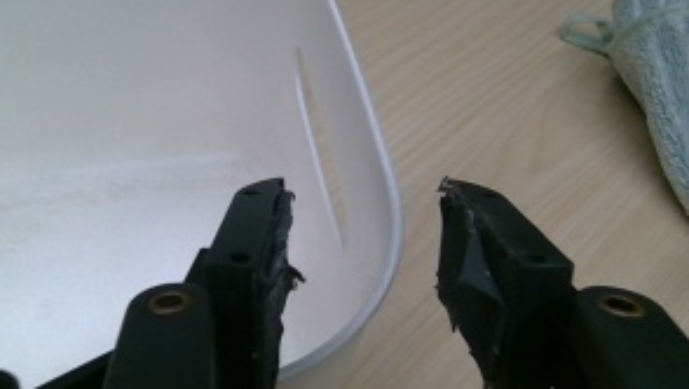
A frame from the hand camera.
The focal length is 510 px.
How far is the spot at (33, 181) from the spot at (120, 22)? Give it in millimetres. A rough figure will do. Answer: 99
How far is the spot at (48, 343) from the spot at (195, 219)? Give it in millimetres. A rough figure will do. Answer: 87
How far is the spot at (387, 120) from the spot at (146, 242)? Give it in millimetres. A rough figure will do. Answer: 160
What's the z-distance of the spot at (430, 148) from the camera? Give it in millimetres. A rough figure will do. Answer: 309
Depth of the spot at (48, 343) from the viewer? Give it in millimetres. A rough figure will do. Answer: 222
